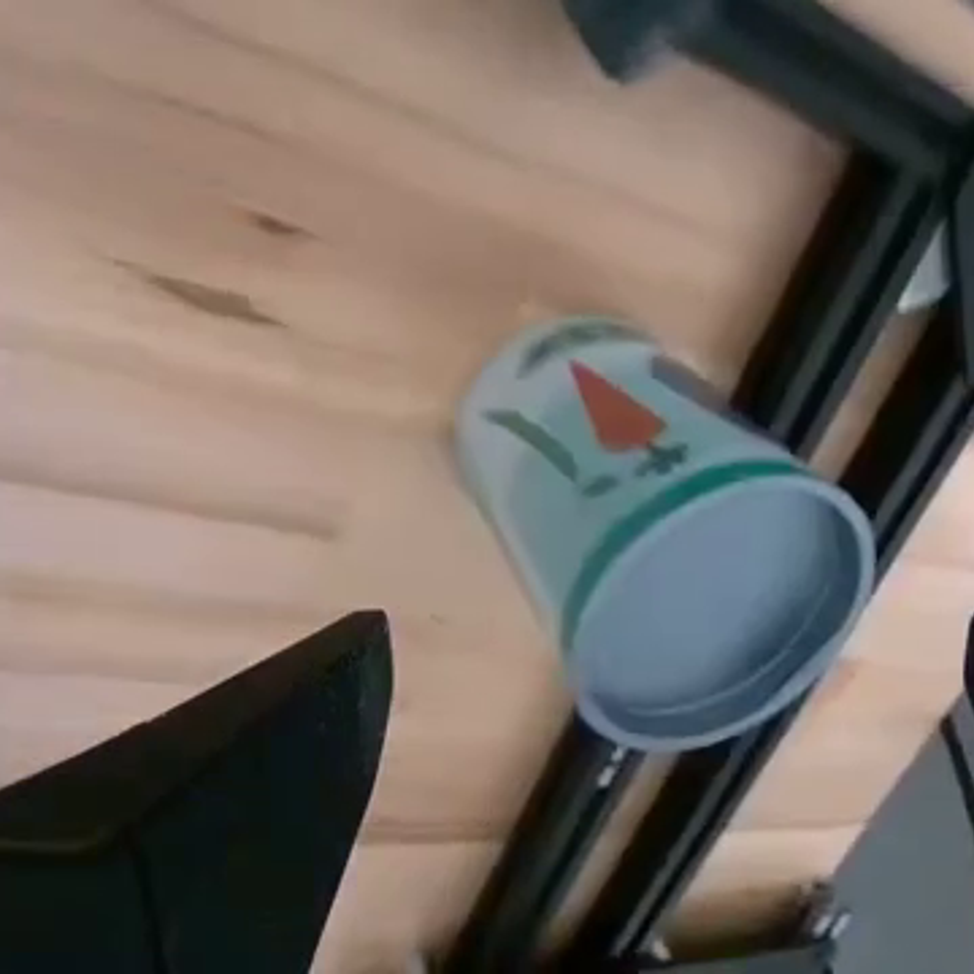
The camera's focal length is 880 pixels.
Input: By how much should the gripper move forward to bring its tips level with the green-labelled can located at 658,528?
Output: 41mm
